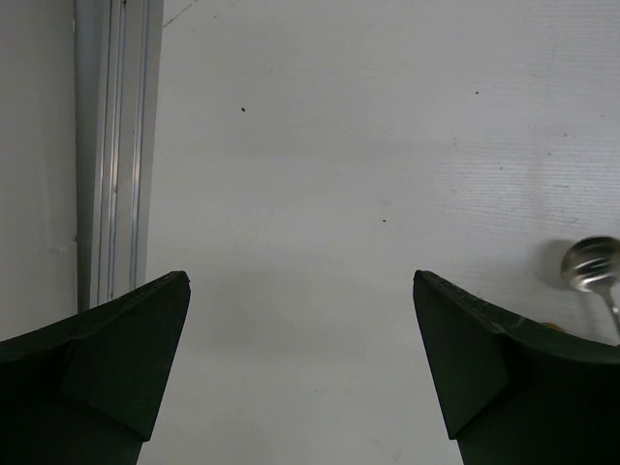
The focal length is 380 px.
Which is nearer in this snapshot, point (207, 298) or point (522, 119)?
point (522, 119)

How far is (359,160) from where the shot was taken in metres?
0.355

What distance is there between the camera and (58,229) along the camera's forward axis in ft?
1.498

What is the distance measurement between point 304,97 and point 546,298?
28.5 centimetres

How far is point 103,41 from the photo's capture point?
434 mm

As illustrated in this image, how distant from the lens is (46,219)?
43.7cm

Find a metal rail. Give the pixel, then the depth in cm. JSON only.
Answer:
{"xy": [111, 145], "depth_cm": 42.9}

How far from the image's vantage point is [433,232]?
343 mm

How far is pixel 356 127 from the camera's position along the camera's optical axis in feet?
1.165

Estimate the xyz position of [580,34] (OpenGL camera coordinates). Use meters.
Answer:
(0.224, 0.170, -0.313)

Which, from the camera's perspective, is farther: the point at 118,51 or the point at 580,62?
the point at 118,51

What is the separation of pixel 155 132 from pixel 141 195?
0.232 ft

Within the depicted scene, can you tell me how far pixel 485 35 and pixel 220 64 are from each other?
0.251 metres

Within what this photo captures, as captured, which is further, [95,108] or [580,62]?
[95,108]

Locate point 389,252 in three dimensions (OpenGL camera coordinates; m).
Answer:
(0.071, -0.013, -0.352)

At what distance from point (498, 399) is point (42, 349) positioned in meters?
0.097

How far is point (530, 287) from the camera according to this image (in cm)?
32.7

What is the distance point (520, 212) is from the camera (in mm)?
327
